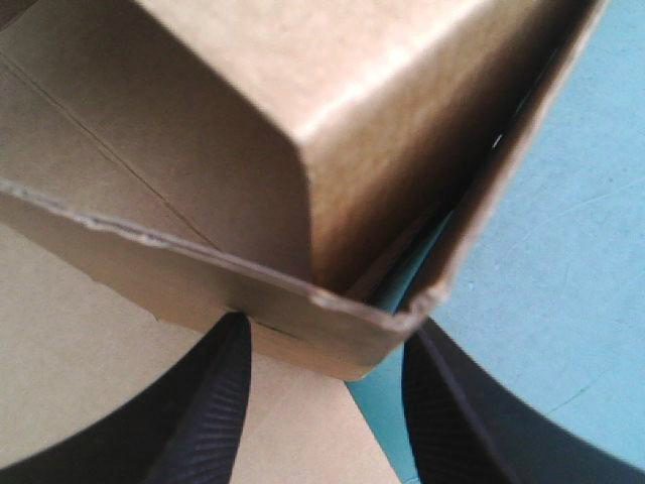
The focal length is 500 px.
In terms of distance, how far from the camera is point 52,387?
24.1 cm

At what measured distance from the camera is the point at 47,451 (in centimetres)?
6.5

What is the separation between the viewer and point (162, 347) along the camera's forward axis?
244 mm

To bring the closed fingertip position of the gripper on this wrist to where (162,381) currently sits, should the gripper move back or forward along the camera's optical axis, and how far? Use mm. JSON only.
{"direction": "back", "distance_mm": 36}

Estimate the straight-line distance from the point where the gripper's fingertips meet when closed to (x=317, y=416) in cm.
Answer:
12.6

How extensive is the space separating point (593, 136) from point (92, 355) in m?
0.279

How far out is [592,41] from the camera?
281mm

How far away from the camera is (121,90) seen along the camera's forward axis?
0.282m

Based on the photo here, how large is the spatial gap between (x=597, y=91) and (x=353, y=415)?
21.4cm

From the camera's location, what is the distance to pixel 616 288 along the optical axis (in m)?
0.245

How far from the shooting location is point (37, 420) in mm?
237

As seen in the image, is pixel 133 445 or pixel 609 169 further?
pixel 609 169

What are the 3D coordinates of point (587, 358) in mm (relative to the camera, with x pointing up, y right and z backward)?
(-66, 125, -237)

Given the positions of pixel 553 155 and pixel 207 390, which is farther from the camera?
pixel 553 155

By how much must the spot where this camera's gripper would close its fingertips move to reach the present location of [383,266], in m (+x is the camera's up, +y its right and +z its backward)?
(0.008, 0.029, -0.123)

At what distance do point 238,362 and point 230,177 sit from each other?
17.0 cm

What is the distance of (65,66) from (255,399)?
0.215 m

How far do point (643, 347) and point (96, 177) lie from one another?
0.287m

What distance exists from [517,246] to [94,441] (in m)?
0.226

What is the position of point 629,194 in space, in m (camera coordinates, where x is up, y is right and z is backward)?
(0.012, 0.157, -0.257)

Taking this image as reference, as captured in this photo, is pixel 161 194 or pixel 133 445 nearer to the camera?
pixel 133 445

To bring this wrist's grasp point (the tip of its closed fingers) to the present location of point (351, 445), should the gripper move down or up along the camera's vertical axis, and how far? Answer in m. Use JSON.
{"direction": "down", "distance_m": 0.071}

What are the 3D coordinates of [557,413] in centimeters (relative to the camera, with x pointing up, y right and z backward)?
(-9.0, 10.9, -23.1)

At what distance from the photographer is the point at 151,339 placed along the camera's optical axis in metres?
0.245

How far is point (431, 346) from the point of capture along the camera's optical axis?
10.1 centimetres
